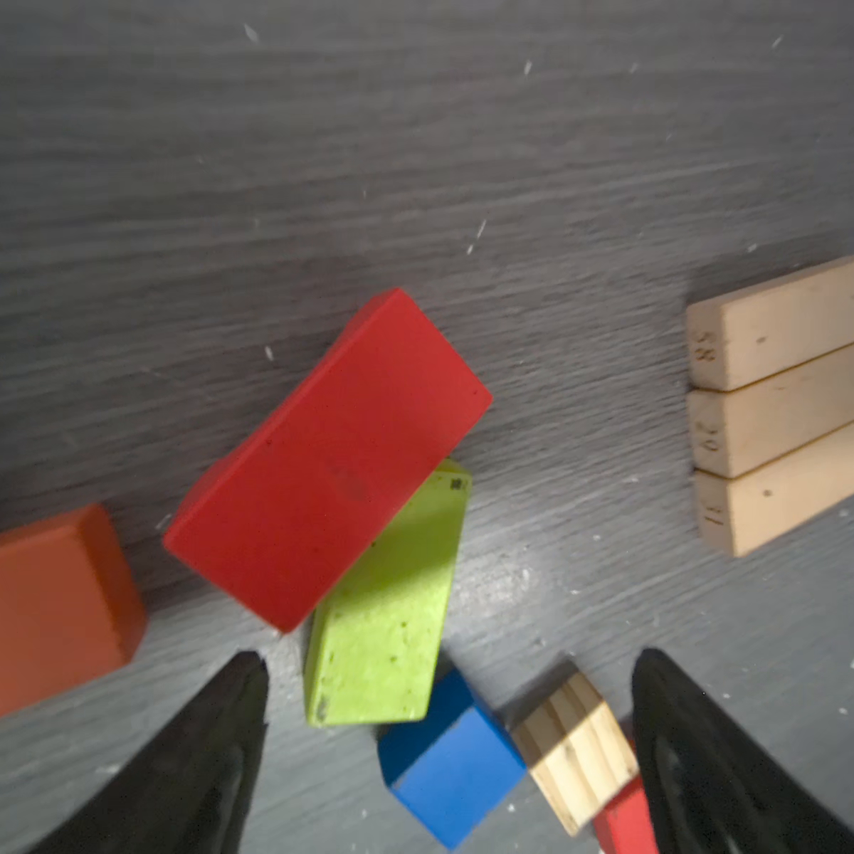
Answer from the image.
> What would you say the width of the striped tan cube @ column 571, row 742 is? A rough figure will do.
I'd put it at 3 centimeters.
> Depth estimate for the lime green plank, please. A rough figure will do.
That's 11 centimeters.
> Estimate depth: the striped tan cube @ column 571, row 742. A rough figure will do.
Close to 14 centimeters.
